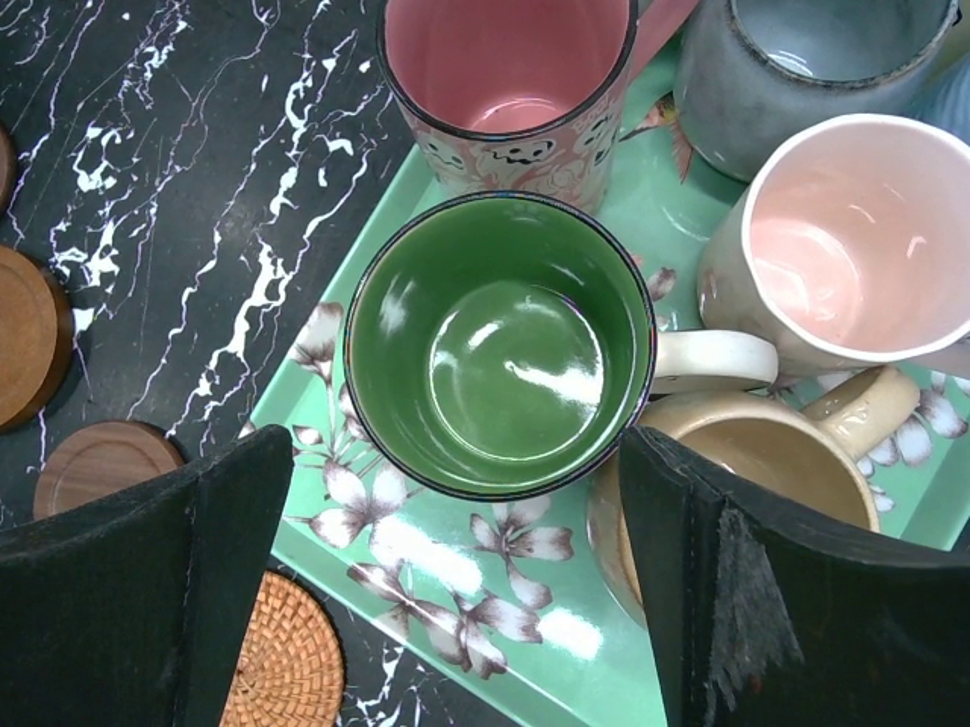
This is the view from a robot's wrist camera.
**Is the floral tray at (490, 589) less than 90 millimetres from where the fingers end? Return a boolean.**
False

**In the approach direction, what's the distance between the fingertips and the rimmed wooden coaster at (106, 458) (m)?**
0.087 metres

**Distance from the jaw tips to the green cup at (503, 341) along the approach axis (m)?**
0.113 metres

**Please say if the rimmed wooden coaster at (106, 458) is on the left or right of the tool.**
Left

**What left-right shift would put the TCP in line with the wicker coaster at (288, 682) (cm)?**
9.1 centimetres to the left

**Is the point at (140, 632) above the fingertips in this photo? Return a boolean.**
False

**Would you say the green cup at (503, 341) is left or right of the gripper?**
Right

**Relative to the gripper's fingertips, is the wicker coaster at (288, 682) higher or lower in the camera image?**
Lower

